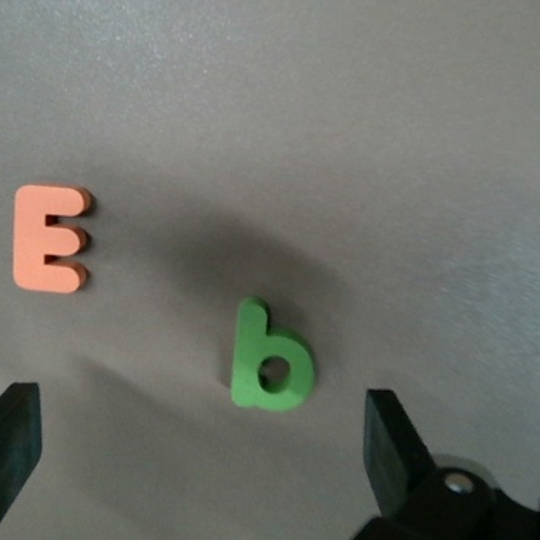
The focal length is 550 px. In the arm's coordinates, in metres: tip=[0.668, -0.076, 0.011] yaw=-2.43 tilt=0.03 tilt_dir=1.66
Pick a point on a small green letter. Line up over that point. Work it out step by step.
Small green letter: pixel (260, 342)
Going straight down, the gripper lands at: (207, 388)
Gap right in the image ≈ 0.017 m
Gap up in the image ≈ 0.018 m
Image right, in the arm's axes = (cos(yaw), sin(yaw)) = (cos(-2.43), sin(-2.43)) = (-0.757, -0.653)
Image up, in the arm's axes = (-sin(yaw), cos(yaw)) = (0.653, -0.757)
Move = gap right × image right + gap up × image up = 0.017 × (-0.757, -0.653) + 0.018 × (0.653, -0.757) = (-0.001, -0.025) m
Goal = tip + move = (0.668, -0.076) + (-0.001, -0.025) = (0.667, -0.101) m
Distance to move = √((-0.001)² + (-0.025)²) = 0.025 m
Lined up already (within 0.02 m)? 0.025 ≥ 0.02, so no
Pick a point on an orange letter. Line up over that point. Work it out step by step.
Orange letter: pixel (42, 241)
Going straight down, the gripper lands at: (207, 388)
Gap right in the image ≈ -0.048 m
Gap up in the image ≈ 0.051 m
Image right, in the arm's axes = (cos(yaw), sin(yaw)) = (cos(-2.43), sin(-2.43)) = (-0.757, -0.653)
Image up, in the arm's axes = (-sin(yaw), cos(yaw)) = (0.653, -0.757)
Move = gap right × image right + gap up × image up = -0.048 × (-0.757, -0.653) + 0.051 × (0.653, -0.757) = (0.070, -0.007) m
Goal = tip + move = (0.668, -0.076) + (0.070, -0.007) = (0.738, -0.083) m
Distance to move = √(0.070² + (-0.007)²) = 0.070 m
Lined up already (within 0.02 m)? 0.070 ≥ 0.02, so no
